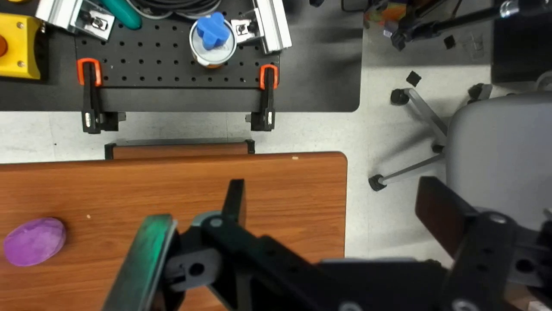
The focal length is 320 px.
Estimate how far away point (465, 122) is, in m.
0.890
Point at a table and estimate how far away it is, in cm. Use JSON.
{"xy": [293, 194], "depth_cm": 52.7}
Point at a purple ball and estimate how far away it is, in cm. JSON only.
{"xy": [34, 240], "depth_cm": 40.4}
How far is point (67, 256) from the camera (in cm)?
45.9
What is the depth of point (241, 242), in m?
0.097
